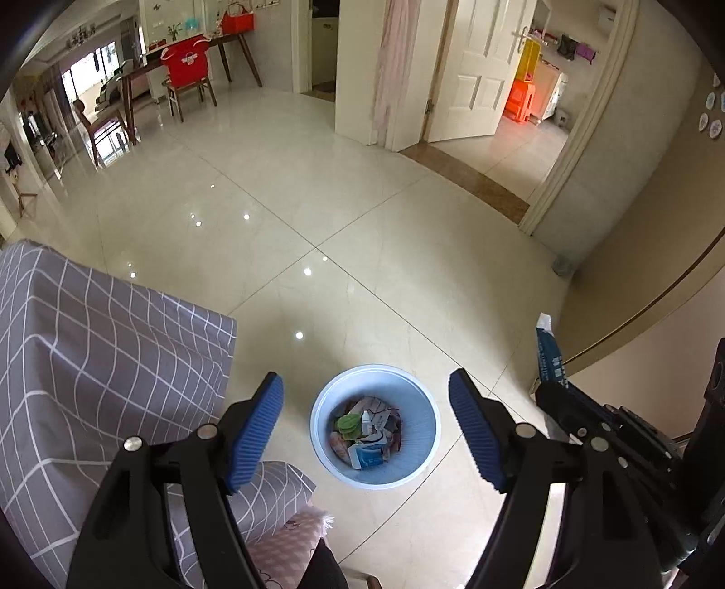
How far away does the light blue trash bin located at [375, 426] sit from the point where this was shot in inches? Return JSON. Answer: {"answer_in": 24}
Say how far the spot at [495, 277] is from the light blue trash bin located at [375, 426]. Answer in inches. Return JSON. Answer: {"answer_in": 28}
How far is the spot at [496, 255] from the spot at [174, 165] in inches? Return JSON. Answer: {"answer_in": 73}
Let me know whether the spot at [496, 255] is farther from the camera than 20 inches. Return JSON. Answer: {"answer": true}
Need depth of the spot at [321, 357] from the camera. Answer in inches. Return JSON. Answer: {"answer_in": 31}
